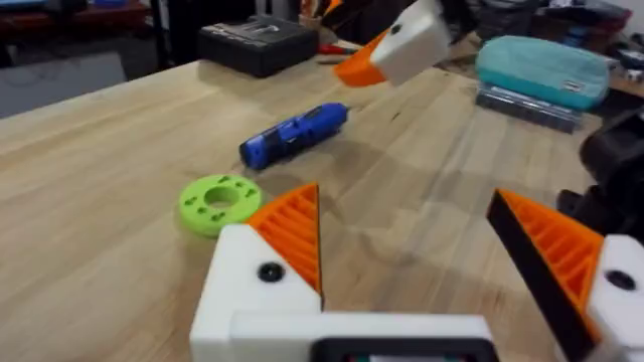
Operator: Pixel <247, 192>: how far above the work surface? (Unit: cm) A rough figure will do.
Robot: about 2 cm
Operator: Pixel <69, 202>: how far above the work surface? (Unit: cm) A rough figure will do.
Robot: about 0 cm
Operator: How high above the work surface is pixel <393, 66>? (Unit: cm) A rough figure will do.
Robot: about 19 cm
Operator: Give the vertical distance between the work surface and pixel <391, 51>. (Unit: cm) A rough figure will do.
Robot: about 20 cm
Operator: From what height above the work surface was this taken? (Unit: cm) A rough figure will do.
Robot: about 28 cm
